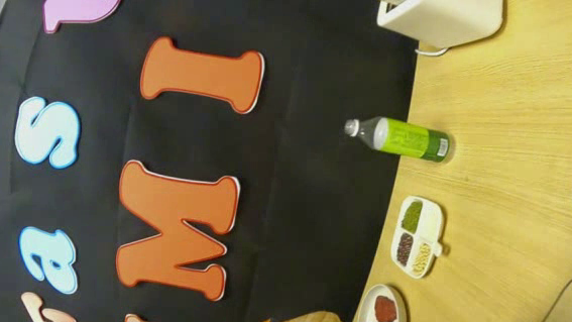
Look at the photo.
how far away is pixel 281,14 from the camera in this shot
Seen from the camera, pixel 281,14 lies at a depth of 27.3 inches.
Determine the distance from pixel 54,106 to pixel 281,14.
From pixel 54,106 to pixel 281,14 it is 24.6 inches.
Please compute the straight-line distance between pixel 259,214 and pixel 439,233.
The estimated distance from pixel 439,233 to pixel 259,214 is 16.3 inches.
